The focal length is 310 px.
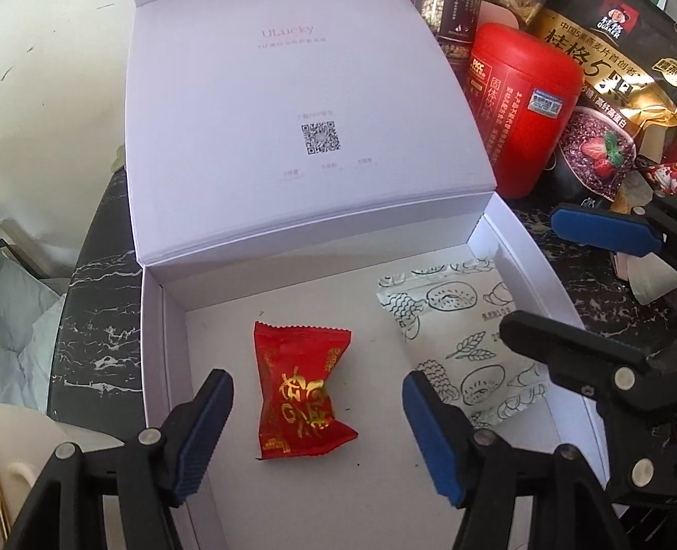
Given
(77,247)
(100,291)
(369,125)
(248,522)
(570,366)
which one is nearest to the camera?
(570,366)

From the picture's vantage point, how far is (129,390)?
161 millimetres

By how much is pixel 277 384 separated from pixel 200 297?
0.258 feet

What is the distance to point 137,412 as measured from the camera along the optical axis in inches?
6.03

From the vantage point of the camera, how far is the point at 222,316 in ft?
0.622

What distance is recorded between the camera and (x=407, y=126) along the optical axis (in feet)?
0.566

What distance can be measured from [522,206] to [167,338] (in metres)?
0.318

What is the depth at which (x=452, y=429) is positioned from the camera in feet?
0.257

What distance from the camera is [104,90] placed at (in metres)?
0.286

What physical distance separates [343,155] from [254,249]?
71 millimetres

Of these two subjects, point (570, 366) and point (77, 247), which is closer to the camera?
point (570, 366)

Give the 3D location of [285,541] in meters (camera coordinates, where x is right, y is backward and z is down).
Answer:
(-0.026, -0.120, 0.141)

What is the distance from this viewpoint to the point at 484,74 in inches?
7.56

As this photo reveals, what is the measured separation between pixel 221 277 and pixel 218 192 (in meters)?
0.050

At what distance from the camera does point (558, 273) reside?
22.7 cm

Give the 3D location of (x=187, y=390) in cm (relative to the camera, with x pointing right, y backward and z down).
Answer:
(-8.5, -15.4, 6.5)

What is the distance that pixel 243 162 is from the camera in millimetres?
154

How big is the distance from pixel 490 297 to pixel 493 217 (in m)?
0.069

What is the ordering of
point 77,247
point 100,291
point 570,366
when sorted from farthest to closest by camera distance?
point 77,247 → point 100,291 → point 570,366

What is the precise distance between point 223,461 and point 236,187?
150 millimetres

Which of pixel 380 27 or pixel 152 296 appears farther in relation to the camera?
pixel 380 27

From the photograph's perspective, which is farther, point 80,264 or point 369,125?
point 80,264

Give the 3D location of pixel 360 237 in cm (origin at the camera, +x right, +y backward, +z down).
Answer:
(1.3, -18.5, -2.2)
